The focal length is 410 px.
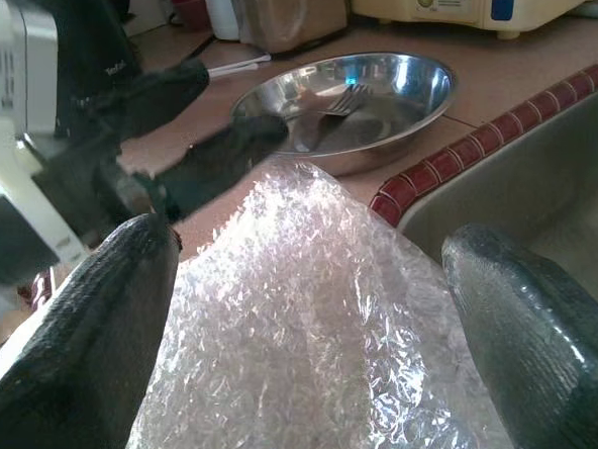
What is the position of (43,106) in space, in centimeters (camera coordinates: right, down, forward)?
(-9.5, -4.4, 14.8)

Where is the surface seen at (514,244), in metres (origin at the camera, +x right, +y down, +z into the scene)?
(0.043, 0.004, 0.081)

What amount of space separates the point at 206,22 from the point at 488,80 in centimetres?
48.1

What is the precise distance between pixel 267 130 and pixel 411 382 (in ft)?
0.443

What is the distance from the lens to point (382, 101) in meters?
0.323

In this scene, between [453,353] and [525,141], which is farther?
[525,141]

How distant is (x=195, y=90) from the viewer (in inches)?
8.38

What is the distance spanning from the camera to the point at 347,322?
14.8 centimetres

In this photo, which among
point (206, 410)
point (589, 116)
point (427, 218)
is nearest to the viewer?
point (206, 410)

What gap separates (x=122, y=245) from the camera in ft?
0.256

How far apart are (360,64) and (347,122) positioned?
0.055 meters

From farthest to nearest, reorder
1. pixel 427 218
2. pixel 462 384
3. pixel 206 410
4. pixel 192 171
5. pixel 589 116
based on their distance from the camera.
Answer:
1. pixel 589 116
2. pixel 427 218
3. pixel 192 171
4. pixel 206 410
5. pixel 462 384

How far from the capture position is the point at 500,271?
7.4 centimetres

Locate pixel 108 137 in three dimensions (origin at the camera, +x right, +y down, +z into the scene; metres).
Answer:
(-0.085, -0.039, 0.178)

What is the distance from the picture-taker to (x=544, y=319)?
63 millimetres

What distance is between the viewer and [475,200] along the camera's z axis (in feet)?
0.915

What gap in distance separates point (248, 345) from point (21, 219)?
0.100 meters

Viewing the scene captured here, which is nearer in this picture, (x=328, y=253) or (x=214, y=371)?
(x=214, y=371)

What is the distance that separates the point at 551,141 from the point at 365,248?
215 millimetres

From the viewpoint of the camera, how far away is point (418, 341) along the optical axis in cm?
13.3

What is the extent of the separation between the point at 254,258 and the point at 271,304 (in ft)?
0.100

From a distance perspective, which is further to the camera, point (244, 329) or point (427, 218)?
point (427, 218)

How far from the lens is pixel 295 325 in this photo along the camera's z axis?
0.512 feet
